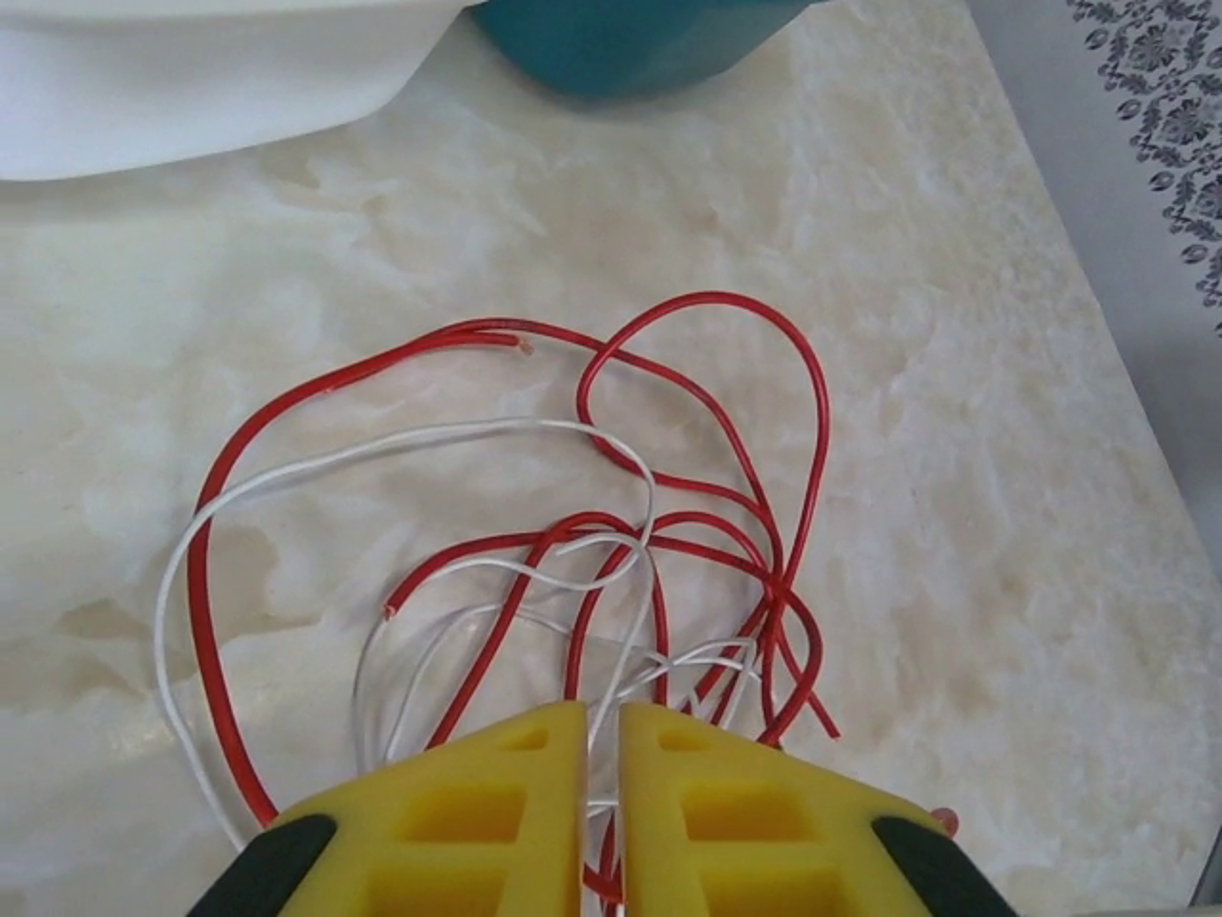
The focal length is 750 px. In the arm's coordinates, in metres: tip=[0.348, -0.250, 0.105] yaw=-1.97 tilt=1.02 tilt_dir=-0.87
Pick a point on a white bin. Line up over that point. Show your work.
White bin: at (111, 85)
Spot straight below the gripper: (356, 755)
Offset right in the image: about -0.074 m
Offset up in the image: about 0.102 m
Image right, in the arm's axes = (cos(yaw), sin(yaw)) = (cos(-1.97), sin(-1.97)) = (-0.389, -0.921)
Image up, in the arm's axes = (-sin(yaw), cos(yaw)) = (0.921, -0.389)
Move = offset right * image right + offset up * image up = -0.074 * (-0.389, -0.921) + 0.102 * (0.921, -0.389) = (0.123, 0.028) m
New position = tip + move = (0.348, -0.250) + (0.123, 0.028) = (0.471, -0.222) m
Length of the move = sqrt(0.123^2 + 0.028^2) = 0.126 m
Lined up before the move (within 0.02 m)? 0.126 >= 0.02, so no
